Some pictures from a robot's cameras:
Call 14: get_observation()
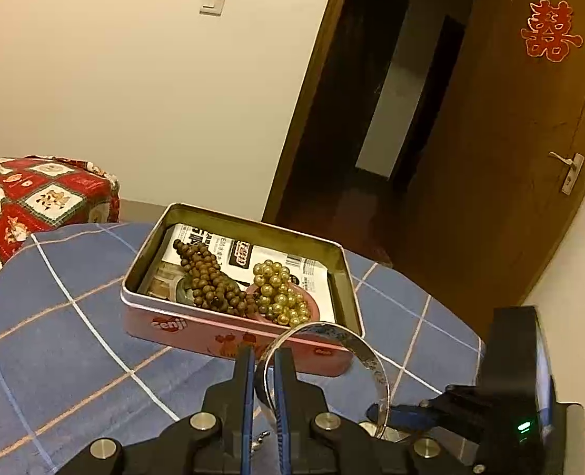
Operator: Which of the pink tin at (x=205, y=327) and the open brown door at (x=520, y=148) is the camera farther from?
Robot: The open brown door
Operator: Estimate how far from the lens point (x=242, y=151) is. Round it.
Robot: 139 centimeters
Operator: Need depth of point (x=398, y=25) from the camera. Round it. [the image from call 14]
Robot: 253 centimeters
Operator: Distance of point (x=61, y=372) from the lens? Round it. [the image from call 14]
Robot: 18 centimeters
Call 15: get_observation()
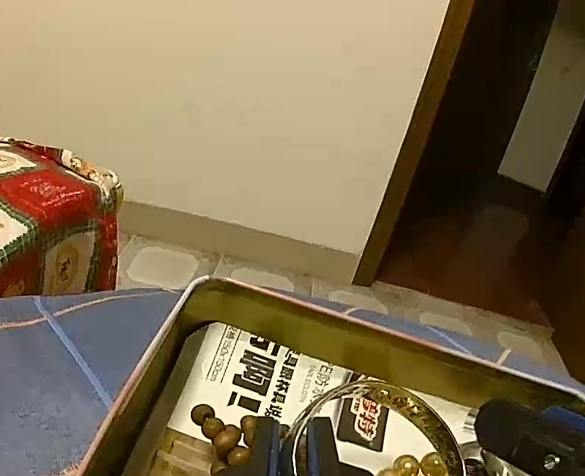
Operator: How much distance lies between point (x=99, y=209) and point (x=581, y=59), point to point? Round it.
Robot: 318 centimeters
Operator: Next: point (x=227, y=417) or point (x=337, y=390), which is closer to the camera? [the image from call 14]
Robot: Point (x=227, y=417)
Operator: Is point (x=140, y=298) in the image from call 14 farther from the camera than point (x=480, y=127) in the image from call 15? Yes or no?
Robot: No
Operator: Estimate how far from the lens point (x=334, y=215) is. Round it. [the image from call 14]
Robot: 223 centimeters
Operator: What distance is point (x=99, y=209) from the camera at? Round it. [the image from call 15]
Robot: 41 centimeters
